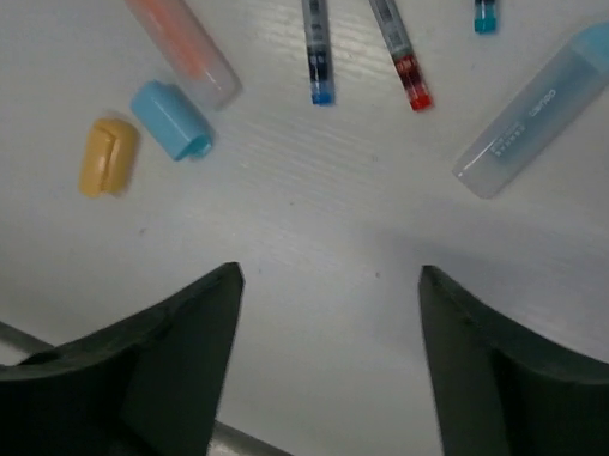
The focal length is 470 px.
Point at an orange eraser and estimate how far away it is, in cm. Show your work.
Position in the image: (108, 156)
Opposite edges: (99, 196), (119, 117)
Size in pixels = sqrt((119 - 99)^2 + (196 - 117)^2) = 81 px
Physical size: about 4.7 cm
Depth = focal length * physical size / size in pixels = 470 * 4.7 / 81 = 27.3 cm
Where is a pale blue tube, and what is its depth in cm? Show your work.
Position in the image: (546, 99)
Opposite edges: (535, 74), (577, 115)
Size in pixels = sqrt((577 - 535)^2 + (115 - 74)^2) = 59 px
Physical size: about 2.6 cm
Depth = focal length * physical size / size in pixels = 470 * 2.6 / 59 = 20.7 cm
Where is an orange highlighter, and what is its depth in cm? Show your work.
Position in the image: (168, 22)
Opposite edges: (147, 31), (186, 4)
Size in pixels = sqrt((186 - 147)^2 + (31 - 4)^2) = 47 px
Physical size: about 2.5 cm
Depth = focal length * physical size / size in pixels = 470 * 2.5 / 47 = 25.0 cm
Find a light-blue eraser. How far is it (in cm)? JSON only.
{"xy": [170, 120], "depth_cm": 24.4}
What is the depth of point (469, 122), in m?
0.222
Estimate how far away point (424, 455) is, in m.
0.271
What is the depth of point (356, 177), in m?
0.242
